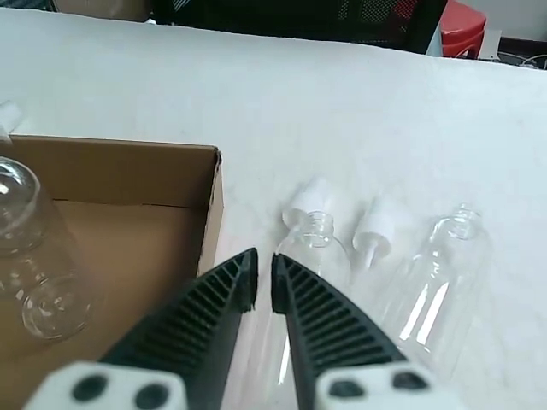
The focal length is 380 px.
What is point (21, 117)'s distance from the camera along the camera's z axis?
35.5 centimetres

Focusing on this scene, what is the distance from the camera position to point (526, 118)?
387 millimetres

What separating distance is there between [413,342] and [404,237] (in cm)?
7.8

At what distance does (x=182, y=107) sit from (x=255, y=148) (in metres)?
0.094

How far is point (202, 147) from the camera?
234mm

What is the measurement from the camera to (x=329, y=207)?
294 mm

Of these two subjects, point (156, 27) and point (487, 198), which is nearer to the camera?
point (487, 198)

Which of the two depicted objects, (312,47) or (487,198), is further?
(312,47)

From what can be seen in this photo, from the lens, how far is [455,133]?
364 millimetres

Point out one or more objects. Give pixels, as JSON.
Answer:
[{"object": "box wall", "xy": [214, 205]}]

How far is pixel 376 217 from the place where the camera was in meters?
0.271

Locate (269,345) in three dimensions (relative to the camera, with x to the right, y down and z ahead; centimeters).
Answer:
(-0.6, 8.0, 22.2)

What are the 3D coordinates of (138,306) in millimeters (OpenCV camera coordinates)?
(-86, 61, 234)

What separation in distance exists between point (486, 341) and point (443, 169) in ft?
0.494

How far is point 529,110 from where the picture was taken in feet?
1.297

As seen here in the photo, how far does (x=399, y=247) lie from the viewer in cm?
27.2

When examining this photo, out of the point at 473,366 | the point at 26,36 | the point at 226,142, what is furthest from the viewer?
the point at 26,36

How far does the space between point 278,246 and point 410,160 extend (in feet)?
0.491
